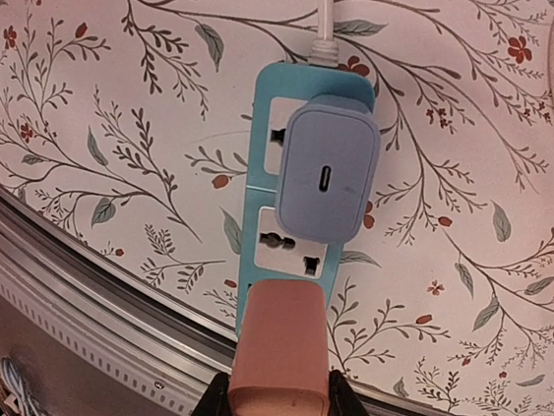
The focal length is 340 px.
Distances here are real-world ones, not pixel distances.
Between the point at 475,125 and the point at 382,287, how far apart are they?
10.7cm

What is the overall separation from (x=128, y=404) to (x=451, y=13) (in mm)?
466

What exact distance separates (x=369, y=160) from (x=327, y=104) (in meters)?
0.020

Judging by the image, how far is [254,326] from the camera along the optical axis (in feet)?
0.304

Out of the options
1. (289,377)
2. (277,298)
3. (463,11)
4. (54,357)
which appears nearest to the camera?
(289,377)

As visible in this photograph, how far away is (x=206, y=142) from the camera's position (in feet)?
0.585

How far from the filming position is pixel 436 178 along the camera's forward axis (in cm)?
16.0

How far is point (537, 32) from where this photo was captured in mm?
116

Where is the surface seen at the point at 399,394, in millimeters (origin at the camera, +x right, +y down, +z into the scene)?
(98, 150, 229)

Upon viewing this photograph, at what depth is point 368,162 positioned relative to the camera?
0.304ft

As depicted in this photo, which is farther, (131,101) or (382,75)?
(131,101)

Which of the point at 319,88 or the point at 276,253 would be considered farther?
the point at 276,253

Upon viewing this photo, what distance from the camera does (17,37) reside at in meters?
0.174

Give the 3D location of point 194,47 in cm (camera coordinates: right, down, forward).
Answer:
(-4.3, -8.4, 15.8)

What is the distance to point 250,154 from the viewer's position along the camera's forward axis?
144 millimetres

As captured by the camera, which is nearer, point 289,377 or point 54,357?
point 289,377

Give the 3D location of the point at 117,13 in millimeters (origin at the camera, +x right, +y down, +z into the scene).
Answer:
(-92, -113, 157)

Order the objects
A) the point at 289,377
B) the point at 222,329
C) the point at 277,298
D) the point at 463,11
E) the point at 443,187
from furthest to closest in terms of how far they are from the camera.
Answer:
the point at 222,329 > the point at 443,187 > the point at 463,11 > the point at 277,298 > the point at 289,377

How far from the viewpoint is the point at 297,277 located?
165mm

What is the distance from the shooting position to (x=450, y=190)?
16.0 cm

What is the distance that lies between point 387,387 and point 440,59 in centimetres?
23.1

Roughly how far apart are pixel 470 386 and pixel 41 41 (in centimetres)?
41.0

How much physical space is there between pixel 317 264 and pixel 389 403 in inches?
6.81
